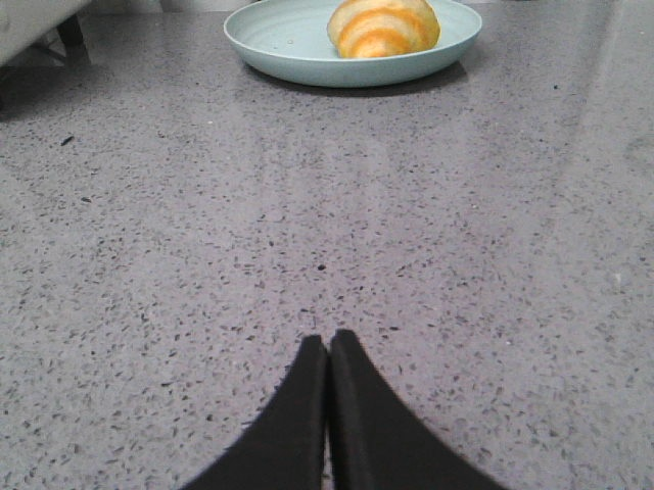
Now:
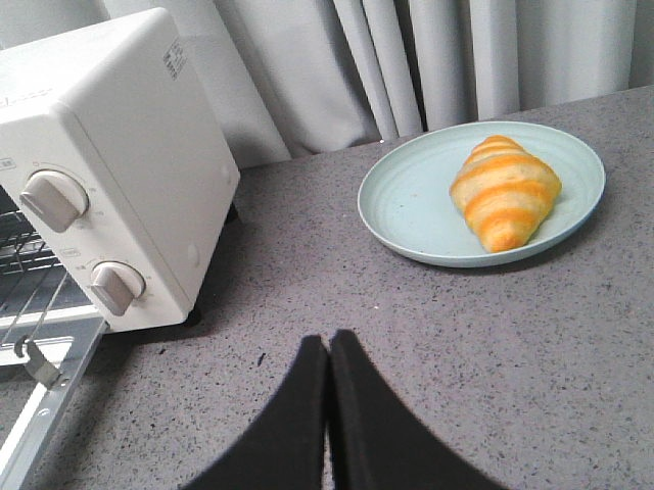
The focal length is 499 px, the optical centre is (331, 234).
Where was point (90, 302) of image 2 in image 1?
out of view
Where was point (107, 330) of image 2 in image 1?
out of view
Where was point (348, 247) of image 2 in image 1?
[207, 71]
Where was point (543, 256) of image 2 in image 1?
[411, 88]
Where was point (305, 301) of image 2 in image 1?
[140, 104]
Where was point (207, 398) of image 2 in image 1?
out of view
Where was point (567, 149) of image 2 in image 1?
[450, 16]
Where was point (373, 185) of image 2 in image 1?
[247, 22]
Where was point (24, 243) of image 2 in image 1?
out of view
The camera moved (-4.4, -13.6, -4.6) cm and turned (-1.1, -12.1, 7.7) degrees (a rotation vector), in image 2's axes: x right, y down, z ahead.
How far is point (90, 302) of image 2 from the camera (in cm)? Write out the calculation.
Match in image 1: out of view, so can't triangulate
Estimated depth ≈ 39.6 cm
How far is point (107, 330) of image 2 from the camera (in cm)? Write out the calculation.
Match in image 1: out of view, so can't triangulate
Estimated depth ≈ 38.8 cm
